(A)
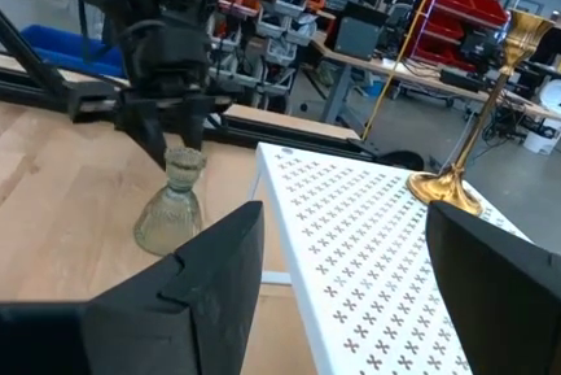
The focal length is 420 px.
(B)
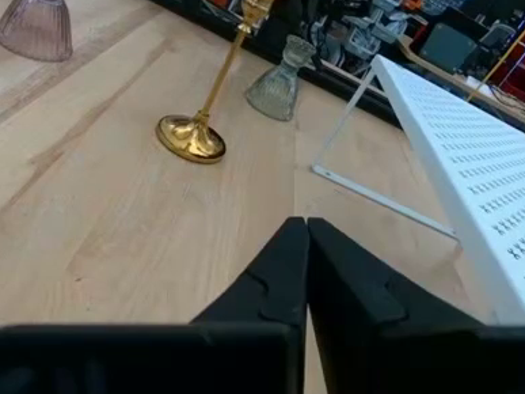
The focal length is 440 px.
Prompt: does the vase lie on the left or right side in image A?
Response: left

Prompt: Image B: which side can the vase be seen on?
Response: left

